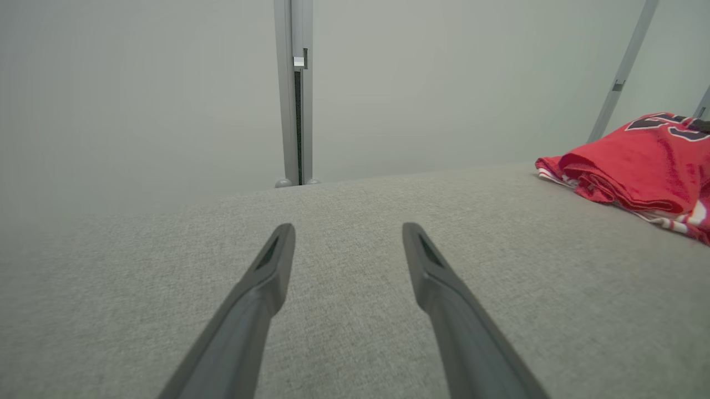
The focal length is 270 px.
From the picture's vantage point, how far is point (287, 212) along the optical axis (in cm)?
24.1

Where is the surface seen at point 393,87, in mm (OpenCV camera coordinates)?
(87, -276, 601)

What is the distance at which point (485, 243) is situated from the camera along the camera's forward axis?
0.21 meters

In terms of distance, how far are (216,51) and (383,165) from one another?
1.377 feet

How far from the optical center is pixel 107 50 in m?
0.41

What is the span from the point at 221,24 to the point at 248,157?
23.9 cm

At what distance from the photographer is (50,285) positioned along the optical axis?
0.501 ft

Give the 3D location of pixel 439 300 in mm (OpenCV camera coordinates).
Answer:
(23, 24, 74)

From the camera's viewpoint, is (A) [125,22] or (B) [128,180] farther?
(B) [128,180]

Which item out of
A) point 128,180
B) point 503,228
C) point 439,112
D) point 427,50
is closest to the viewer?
point 503,228

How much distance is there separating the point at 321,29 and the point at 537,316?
0.55m

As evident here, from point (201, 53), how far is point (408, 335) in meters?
0.55

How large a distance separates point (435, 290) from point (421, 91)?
2.110 feet

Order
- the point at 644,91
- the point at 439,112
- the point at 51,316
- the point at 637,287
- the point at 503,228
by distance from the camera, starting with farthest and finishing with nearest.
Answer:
the point at 644,91 → the point at 439,112 → the point at 503,228 → the point at 637,287 → the point at 51,316

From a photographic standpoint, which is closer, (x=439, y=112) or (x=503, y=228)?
(x=503, y=228)

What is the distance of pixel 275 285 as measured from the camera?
7.6cm

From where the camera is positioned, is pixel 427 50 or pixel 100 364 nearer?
pixel 100 364

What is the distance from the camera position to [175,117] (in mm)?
492

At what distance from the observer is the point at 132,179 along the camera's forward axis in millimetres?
513

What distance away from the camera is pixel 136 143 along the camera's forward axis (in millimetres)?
487

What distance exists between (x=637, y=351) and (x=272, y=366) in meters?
0.18

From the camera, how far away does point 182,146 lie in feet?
1.71

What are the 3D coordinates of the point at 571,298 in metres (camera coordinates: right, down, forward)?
(0.130, 0.052, 0.159)
